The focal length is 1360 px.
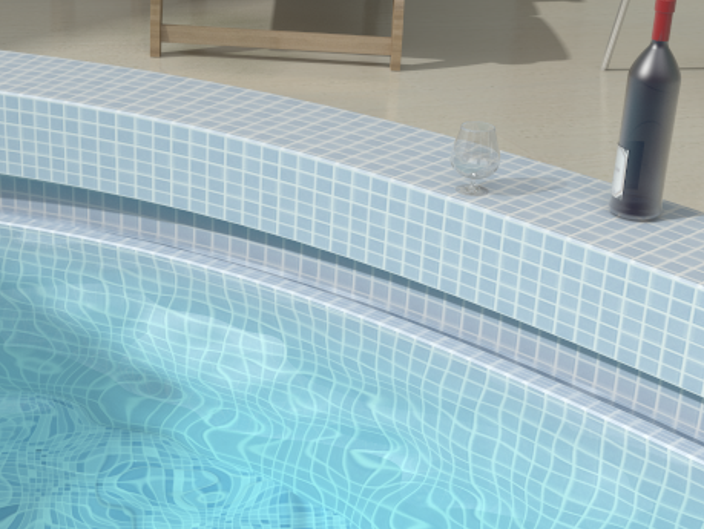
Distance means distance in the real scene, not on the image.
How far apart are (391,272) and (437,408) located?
38cm

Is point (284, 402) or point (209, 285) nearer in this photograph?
point (284, 402)

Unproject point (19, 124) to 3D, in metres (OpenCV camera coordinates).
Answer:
(-0.78, -0.33, 3.25)

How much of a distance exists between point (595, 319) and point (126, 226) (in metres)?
1.31

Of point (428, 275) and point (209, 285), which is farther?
point (209, 285)

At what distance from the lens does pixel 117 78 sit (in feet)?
11.1

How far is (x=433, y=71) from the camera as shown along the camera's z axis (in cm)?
399

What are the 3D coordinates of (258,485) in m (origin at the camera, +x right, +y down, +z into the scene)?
(-0.16, 0.38, 2.33)

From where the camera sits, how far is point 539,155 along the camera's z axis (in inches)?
130

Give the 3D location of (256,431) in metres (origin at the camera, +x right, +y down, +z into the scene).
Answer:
(-0.17, 0.31, 2.50)

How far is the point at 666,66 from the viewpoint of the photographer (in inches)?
101

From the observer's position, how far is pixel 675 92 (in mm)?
2577

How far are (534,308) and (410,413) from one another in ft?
1.06

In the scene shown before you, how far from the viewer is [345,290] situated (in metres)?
3.11

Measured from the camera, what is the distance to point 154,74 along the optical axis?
346cm

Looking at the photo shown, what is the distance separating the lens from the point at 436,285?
9.23 ft

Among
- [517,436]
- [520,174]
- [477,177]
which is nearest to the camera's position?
[517,436]

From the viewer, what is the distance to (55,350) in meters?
2.76

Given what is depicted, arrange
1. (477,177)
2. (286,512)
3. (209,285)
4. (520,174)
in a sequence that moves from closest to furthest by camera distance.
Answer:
(286,512)
(477,177)
(520,174)
(209,285)

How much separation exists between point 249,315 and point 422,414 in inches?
21.5

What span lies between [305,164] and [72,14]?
1.72 metres

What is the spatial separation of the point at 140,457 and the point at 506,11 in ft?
9.51

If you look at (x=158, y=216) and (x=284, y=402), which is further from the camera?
(x=158, y=216)
